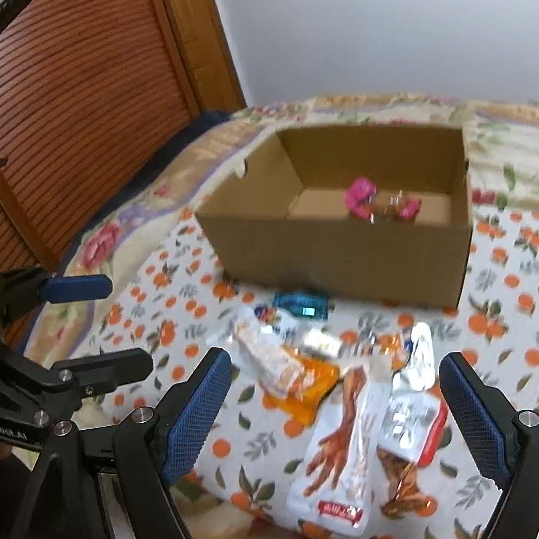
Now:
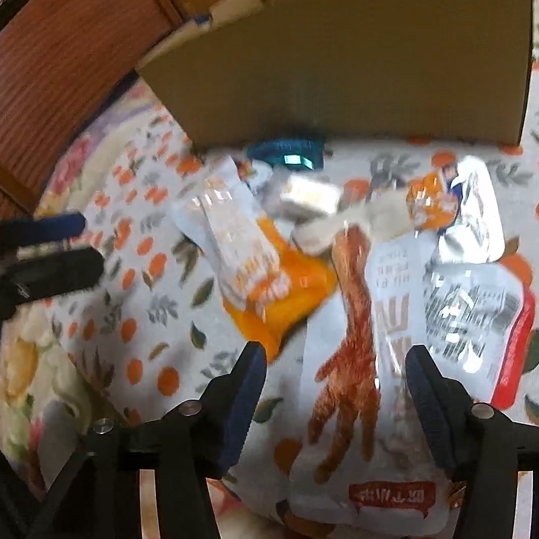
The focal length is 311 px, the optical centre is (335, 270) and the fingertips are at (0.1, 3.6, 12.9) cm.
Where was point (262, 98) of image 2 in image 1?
[289, 265]
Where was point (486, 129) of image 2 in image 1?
[435, 301]
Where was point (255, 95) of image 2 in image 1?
[284, 262]
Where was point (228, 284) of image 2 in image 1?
[273, 384]
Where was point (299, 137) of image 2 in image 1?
[311, 294]
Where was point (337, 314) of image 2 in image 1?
[338, 412]
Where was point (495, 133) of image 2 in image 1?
[441, 302]
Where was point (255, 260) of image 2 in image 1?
[291, 368]
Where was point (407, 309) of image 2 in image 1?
[374, 415]
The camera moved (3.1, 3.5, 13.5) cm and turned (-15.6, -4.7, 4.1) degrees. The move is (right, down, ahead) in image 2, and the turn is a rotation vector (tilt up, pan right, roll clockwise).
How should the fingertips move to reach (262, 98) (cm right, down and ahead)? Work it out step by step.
Same point in image 1: (289, 265)
Lens distortion: too large to triangulate
Depth ≈ 21.4 cm
Right of the camera ≈ -5.7 cm
Down from the camera ≈ -13.5 cm
From the fingertips = (right, down, depth) − fingertips = (-5.7, -13.5, 21.4) − (0.1, 3.6, 12.9) = (-5.8, -17.1, 8.5) cm
Between the fingers? no
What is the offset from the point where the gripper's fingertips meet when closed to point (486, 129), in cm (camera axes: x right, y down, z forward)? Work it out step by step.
Same point in image 1: (435, 301)
Lens distortion: too large to triangulate
Depth ≈ 18.3 cm
Right of the camera ≈ 10.6 cm
Down from the camera ≈ -9.9 cm
From the fingertips = (right, down, depth) − fingertips = (10.6, -9.9, 18.3) − (0.1, 3.6, 12.9) = (10.5, -13.5, 5.4) cm
Between the fingers? no
